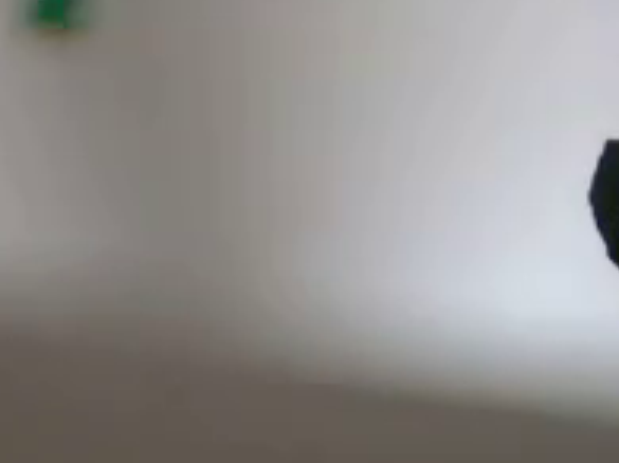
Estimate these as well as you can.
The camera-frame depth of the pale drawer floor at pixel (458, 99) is 28.5 cm.
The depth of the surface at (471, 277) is 29.7 cm.
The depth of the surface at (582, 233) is 29.8 cm.
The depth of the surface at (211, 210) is 28.7 cm.
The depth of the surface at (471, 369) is 30.2 cm.
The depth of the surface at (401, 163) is 28.8 cm.
